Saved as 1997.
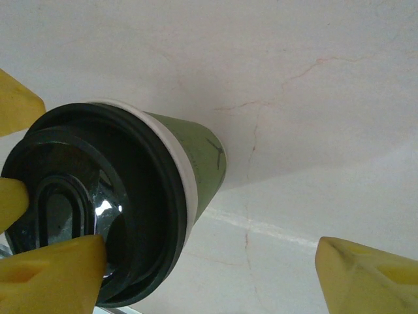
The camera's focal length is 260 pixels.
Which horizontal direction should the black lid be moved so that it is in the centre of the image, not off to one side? Right
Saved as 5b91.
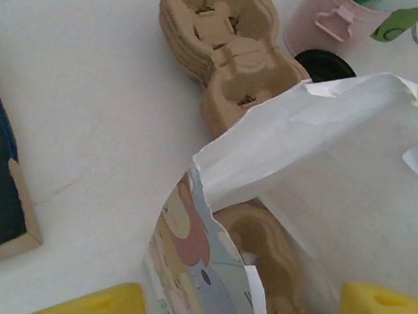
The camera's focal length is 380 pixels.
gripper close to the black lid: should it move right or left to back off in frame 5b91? Left
